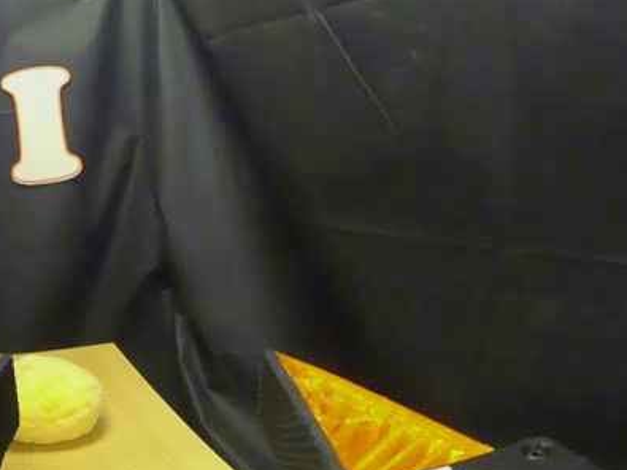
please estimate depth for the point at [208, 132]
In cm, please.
roughly 103.3 cm
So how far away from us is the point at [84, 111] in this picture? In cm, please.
roughly 112.5 cm
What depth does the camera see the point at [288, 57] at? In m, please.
roughly 0.782 m
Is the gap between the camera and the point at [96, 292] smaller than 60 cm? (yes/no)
no
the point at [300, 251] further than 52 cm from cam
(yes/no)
yes
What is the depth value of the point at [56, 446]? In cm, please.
roughly 61.3 cm
